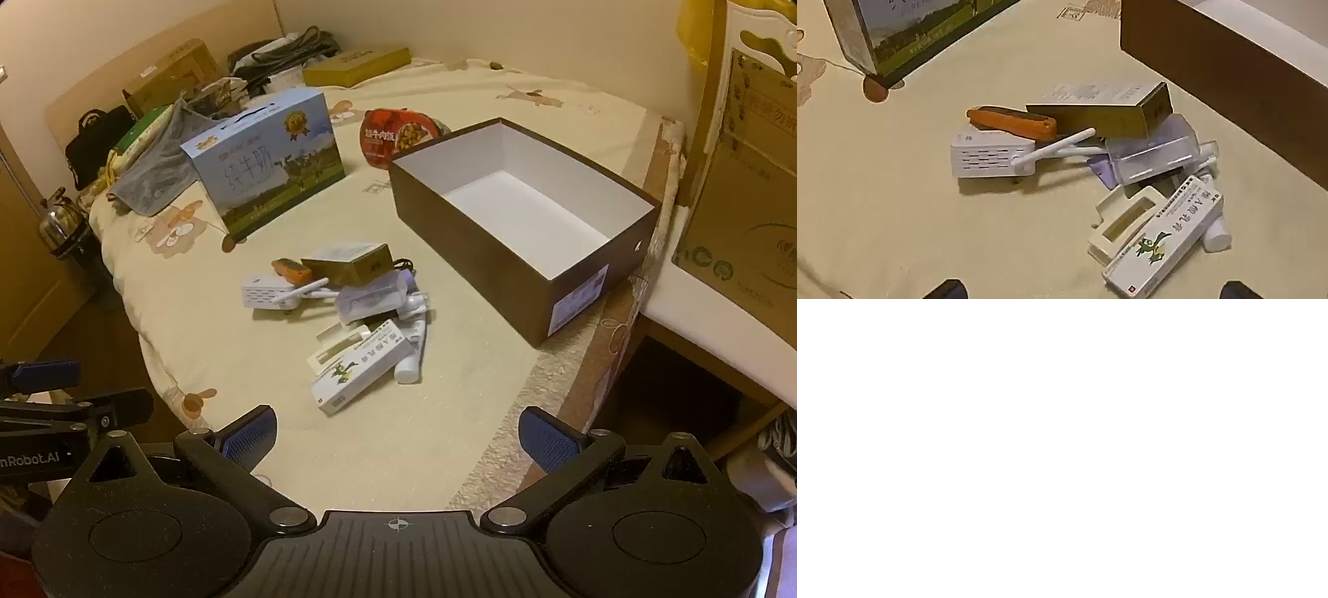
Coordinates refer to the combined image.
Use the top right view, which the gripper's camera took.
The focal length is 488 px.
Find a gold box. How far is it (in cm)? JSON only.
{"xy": [1109, 112], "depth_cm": 46.9}
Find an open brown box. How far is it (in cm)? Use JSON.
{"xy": [1239, 61], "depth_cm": 50.3}
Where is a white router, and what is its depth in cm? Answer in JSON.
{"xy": [994, 160], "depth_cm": 47.7}
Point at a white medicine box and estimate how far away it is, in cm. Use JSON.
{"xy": [1162, 249], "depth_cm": 42.2}
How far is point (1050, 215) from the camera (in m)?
0.488
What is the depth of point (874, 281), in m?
0.437
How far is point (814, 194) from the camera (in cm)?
50.2
